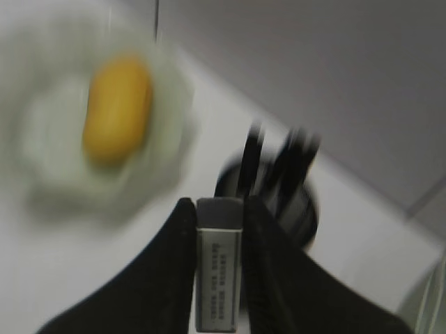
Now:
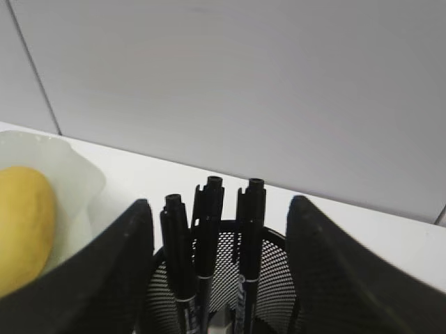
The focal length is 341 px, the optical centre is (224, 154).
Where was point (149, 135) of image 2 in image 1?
[218, 100]
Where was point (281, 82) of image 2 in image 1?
[326, 96]
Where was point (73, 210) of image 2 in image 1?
[160, 137]
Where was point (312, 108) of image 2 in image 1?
[341, 120]
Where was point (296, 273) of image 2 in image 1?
on the gripper
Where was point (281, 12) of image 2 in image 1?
[343, 52]
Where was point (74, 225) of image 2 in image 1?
[159, 147]
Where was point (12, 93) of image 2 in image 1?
[126, 37]
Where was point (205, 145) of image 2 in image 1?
[256, 120]
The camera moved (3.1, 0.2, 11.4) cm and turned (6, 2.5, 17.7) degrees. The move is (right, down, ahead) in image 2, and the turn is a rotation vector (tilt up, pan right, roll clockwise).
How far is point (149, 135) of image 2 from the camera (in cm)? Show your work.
In image 1: (218, 100)
Lens distortion: small
Without the rotation = (218, 100) rotated by (-6, -2.5, -17.7) degrees = (193, 142)
Parallax in x = 193 − 149 = 44 px
Pixels from centre = 193 − 224 = -31 px
Depth = (focal length × move right − pixels from centre × move ahead) ÷ parallax = (341 × 3.1 − (-31) × 11.4) ÷ 44 = (1057.1 − (-353.4)) ÷ 44 = 1410.5 ÷ 44 = 32.1 cm
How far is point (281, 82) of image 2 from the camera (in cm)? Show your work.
In image 1: (326, 96)
Lens distortion: small
Without the rotation = (326, 96) rotated by (-6, -2.5, -17.7) degrees = (292, 107)
Parallax in y = 107 − 82 = 25 px
Pixels from centre = 107 − 154 = -47 px
Depth = (focal length × move down − pixels from centre × move ahead) ÷ parallax = (341 × 0.2 − (-47) × 11.4) ÷ 25 = (68.2 − (-535.8)) ÷ 25 = 604 ÷ 25 = 24.2 cm
